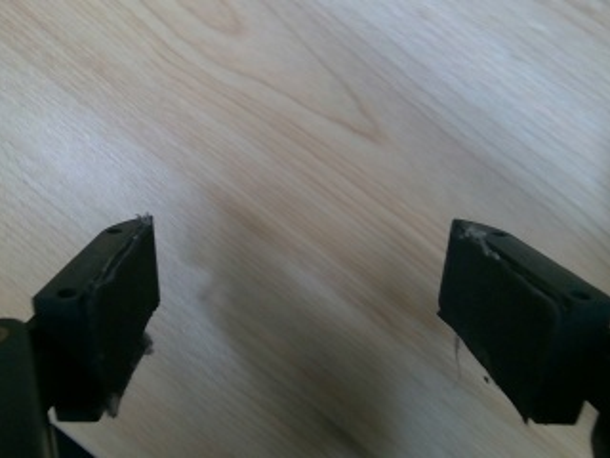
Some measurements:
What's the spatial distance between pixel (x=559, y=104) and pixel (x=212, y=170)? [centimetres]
9.4
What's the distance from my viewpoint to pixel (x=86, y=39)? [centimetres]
11.6
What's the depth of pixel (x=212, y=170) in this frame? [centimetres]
11.8
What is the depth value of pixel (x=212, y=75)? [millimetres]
116
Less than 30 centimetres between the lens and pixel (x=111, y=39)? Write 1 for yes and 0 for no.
1
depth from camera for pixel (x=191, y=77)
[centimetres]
11.6
